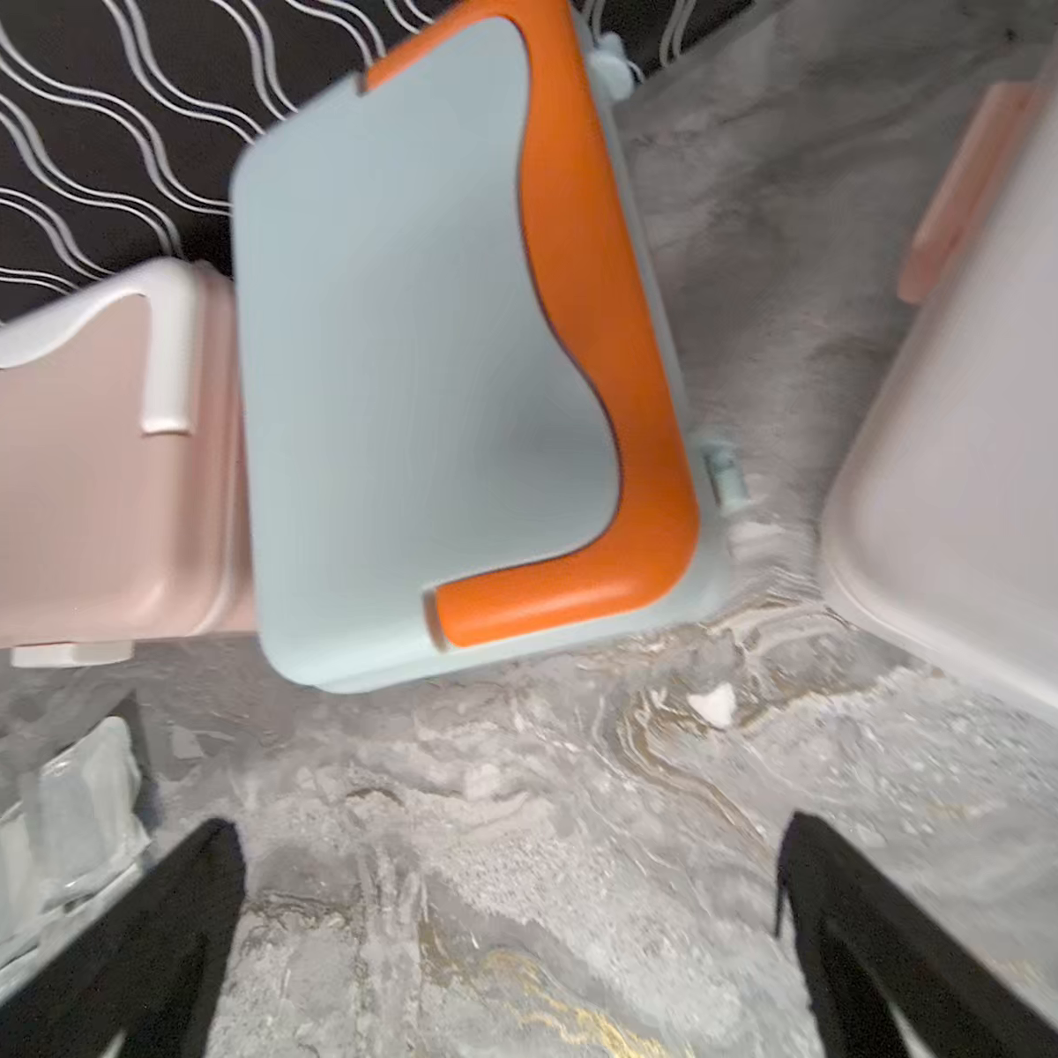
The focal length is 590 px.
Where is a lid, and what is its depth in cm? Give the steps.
Pixel: (65, 538)
Opposite edges: (55, 303), (67, 641)
Size in the image = √((67 − 55)² + (641 − 303)²) = 338 px
Physical size ≈ 14.7 cm
Depth = focal length × physical size ÷ size in the image = 590 × 14.7 ÷ 338 = 25.7 cm
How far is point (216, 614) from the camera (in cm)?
24.2
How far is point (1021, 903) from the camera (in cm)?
22.8
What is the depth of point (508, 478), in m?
0.17
